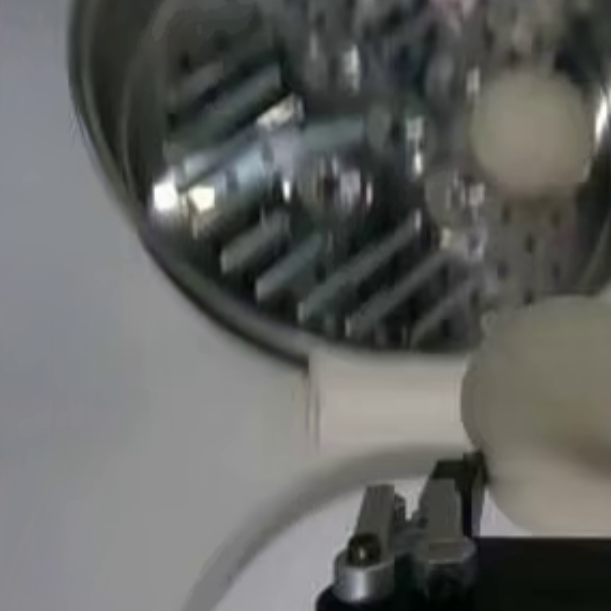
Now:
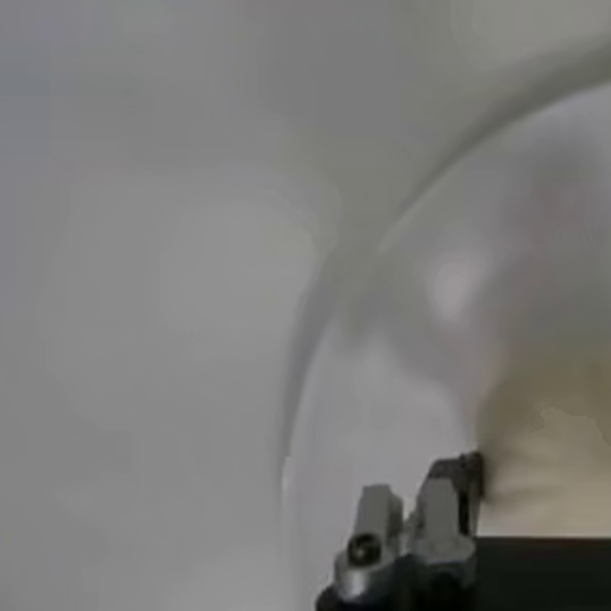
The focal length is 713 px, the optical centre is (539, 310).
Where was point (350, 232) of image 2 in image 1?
[192, 604]
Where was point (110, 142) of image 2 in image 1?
[49, 574]
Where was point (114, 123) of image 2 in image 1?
[52, 562]
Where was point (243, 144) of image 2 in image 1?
[129, 563]
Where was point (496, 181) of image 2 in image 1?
[276, 565]
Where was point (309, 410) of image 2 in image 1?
out of view
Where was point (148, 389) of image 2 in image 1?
out of view
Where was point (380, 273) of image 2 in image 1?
out of view
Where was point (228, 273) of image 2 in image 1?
out of view
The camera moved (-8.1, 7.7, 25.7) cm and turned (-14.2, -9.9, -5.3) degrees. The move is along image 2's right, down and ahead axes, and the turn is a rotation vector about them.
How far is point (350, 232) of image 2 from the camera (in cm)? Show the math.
In image 1: (192, 604)
Lens distortion: small
Without the rotation = (192, 604) rotated by (14.2, 9.9, 5.3) degrees = (335, 378)
Disparity in y = 378 − 232 = 146 px
Pixels from centre = 378 − 310 = 68 px
Depth = (focal length × move down − pixels from centre × move ahead) ÷ disparity = (713 × 7.7 − 68 × 25.7) ÷ 146 = (5490.1 − 1747.6) ÷ 146 = 3742.5 ÷ 146 = 25.6 cm
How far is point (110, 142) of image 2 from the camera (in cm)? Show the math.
In image 1: (49, 574)
Lens distortion: too large to triangulate
Depth ≈ 23.8 cm
